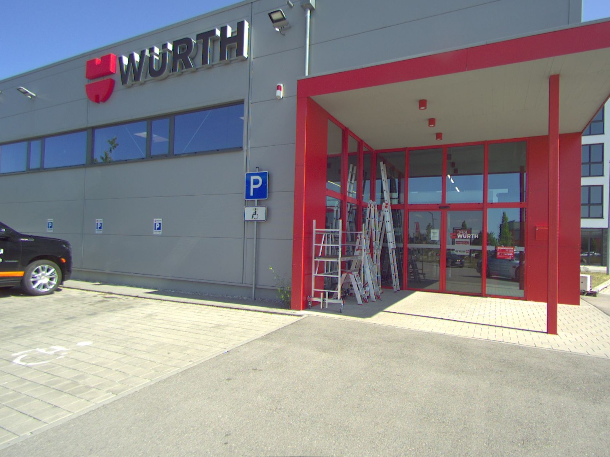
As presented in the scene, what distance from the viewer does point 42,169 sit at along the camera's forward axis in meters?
12.2

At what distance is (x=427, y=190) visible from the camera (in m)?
10.8

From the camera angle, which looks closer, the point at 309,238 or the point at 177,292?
the point at 309,238

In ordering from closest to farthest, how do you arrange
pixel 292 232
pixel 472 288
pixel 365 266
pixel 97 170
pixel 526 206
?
1. pixel 292 232
2. pixel 365 266
3. pixel 526 206
4. pixel 472 288
5. pixel 97 170

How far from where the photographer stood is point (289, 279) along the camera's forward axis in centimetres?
726

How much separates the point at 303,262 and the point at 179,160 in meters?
4.50

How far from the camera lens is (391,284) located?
10.3 metres

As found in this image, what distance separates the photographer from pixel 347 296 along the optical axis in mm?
8572

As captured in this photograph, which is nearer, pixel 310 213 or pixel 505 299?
pixel 310 213

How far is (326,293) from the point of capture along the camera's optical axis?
8595mm

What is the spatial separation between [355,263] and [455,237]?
3.19m

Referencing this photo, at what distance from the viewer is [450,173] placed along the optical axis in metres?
14.8

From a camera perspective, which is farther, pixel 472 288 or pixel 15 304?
pixel 472 288

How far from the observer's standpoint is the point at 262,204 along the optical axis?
8.31m

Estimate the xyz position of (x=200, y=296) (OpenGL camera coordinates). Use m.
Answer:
(-2.37, -1.49, -8.51)

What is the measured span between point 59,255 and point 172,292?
2.92 metres

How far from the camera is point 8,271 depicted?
812cm

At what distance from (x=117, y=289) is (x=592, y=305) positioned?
1108 cm

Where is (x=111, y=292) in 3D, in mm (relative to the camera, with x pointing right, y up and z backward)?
(-4641, -1468, -8921)

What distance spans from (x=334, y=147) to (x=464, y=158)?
447 cm

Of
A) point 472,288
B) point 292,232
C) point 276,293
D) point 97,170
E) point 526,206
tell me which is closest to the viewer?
point 292,232

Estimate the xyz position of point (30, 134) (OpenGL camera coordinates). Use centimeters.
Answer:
(-934, 309, -1268)

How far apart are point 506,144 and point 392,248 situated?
13.8 feet
